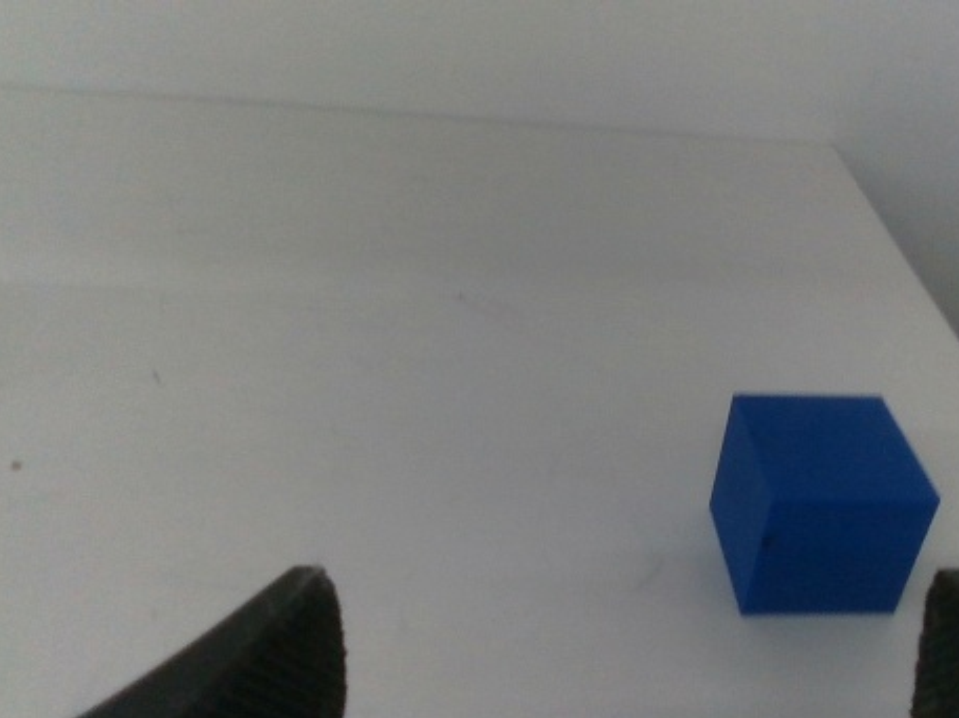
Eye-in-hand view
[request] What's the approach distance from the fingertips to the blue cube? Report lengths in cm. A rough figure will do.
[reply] Approx. 14 cm
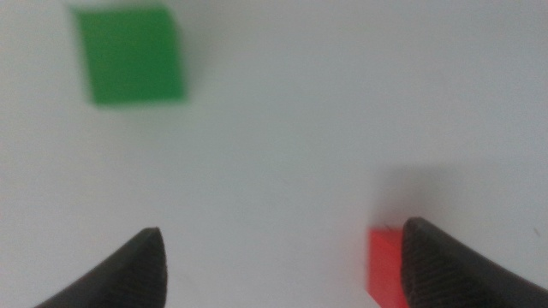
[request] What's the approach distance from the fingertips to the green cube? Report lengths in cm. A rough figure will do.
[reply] Approx. 13 cm
